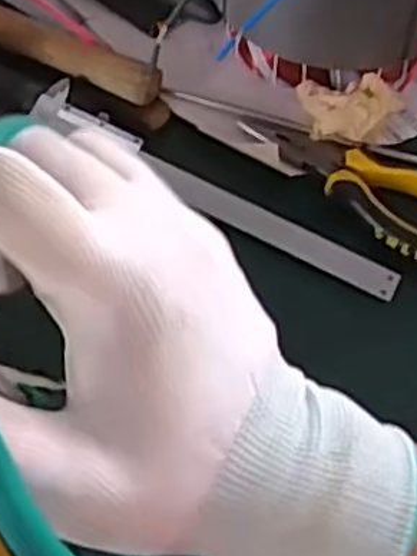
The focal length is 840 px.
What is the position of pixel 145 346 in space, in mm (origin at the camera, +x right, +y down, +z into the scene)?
(-16, 17, 210)

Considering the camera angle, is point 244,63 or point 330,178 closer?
point 330,178

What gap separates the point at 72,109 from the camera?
0.483 m

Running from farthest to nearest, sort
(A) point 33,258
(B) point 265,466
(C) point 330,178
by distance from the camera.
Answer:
(C) point 330,178 → (B) point 265,466 → (A) point 33,258

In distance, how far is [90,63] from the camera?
1.633 feet

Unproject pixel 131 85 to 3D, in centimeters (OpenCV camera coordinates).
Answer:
(-4.6, -11.4, 48.7)

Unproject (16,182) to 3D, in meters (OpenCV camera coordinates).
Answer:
(-0.045, -0.023, 0.198)

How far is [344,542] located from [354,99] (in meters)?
0.293

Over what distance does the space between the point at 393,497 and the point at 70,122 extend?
12.11 inches

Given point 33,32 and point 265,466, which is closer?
point 265,466

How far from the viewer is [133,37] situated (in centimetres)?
54.5

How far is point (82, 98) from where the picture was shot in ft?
1.630

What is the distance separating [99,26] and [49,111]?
0.099m

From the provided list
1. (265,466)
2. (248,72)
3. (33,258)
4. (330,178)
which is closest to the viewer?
(33,258)

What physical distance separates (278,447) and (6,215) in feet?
0.327

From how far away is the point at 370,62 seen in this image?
494 mm

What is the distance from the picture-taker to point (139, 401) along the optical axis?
8.31 inches

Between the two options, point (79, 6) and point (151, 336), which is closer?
point (151, 336)

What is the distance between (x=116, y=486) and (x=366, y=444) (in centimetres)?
8.5

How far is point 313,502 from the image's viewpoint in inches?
9.44

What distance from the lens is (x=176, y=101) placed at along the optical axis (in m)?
0.514

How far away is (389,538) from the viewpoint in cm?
24.5
